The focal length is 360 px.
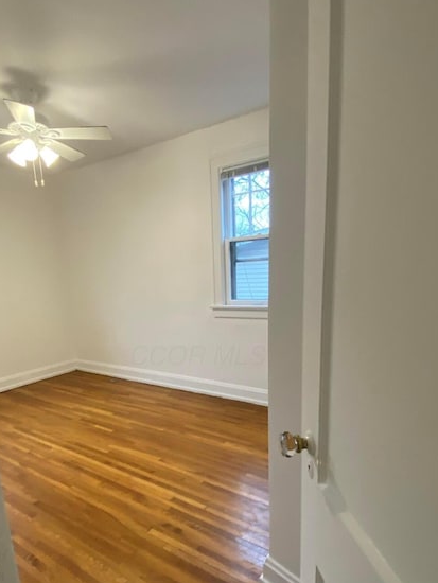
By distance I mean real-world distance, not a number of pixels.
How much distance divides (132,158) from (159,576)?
3.90 meters

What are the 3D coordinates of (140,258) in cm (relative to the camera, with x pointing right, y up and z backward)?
(-92, 34, -424)

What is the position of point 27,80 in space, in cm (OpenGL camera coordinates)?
(-125, 132, -253)

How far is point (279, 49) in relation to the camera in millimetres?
1237

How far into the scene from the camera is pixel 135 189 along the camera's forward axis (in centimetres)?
419

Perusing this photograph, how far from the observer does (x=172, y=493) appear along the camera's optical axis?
2.08 m

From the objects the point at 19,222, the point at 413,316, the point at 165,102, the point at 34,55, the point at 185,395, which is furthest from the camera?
the point at 19,222

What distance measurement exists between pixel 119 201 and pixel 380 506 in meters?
4.28

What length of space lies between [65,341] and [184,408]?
2.38 metres

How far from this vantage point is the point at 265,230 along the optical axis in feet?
11.4

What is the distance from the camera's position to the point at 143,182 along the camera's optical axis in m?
4.12

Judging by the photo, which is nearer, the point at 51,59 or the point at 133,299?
the point at 51,59

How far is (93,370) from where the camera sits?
486 centimetres

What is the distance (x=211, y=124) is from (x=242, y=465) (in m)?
2.94

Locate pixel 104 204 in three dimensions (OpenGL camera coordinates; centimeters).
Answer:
(-138, 99, -447)

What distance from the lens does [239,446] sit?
8.78 feet

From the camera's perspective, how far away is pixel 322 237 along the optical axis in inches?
28.6

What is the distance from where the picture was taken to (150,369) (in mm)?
4320

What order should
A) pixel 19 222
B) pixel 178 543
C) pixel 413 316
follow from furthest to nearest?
pixel 19 222 → pixel 178 543 → pixel 413 316

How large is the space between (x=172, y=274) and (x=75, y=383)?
1.94m

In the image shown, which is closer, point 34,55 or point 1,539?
point 1,539

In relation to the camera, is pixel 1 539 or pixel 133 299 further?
pixel 133 299

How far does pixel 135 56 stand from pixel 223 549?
2.82 metres
